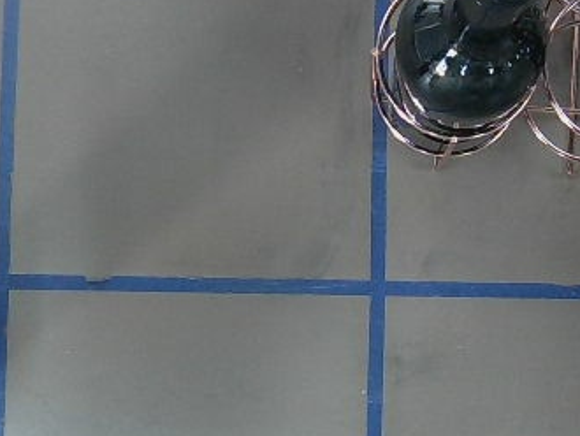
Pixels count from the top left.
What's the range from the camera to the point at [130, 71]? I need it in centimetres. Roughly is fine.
The point at [130, 71] has a depth from the camera of 56 centimetres.
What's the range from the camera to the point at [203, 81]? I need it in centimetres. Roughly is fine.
The point at [203, 81] has a depth from the camera of 55 centimetres.
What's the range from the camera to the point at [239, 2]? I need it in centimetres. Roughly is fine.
The point at [239, 2] has a depth from the camera of 55 centimetres.
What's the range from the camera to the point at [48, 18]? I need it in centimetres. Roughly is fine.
The point at [48, 18] has a depth from the camera of 56 centimetres.
